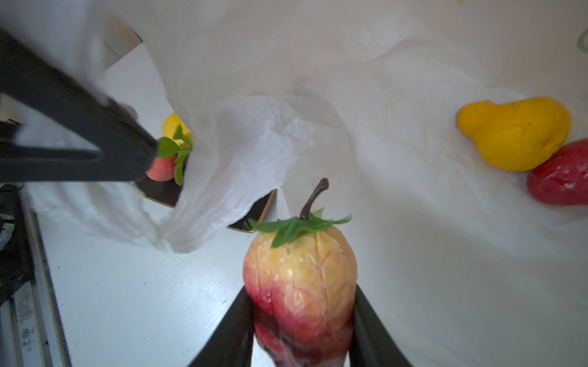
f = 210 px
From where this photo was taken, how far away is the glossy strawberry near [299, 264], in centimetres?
7.6 centimetres
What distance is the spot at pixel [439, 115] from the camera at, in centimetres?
26.0 centimetres
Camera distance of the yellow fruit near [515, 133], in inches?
7.3 inches
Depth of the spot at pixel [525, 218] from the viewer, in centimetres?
19.8 centimetres
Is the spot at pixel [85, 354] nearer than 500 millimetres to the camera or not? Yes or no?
yes
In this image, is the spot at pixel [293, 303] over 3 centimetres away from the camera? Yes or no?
yes
